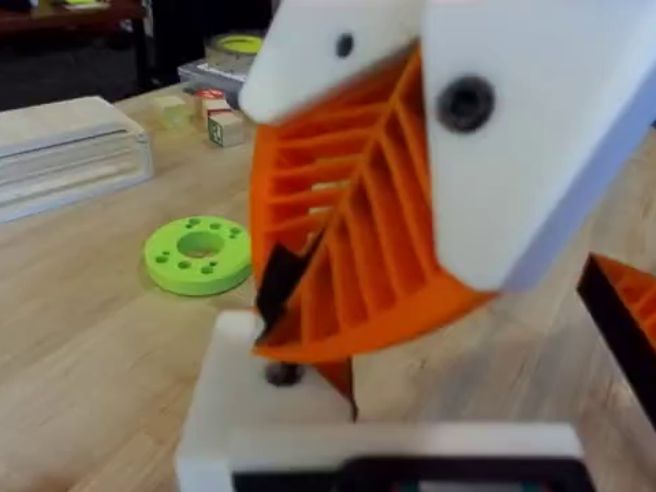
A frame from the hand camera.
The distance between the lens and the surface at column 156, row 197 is 19.9 in.
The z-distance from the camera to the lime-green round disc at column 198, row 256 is 17.1 in.
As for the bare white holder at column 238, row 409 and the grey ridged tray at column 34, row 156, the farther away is the grey ridged tray.
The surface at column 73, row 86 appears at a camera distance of 109.9 in.
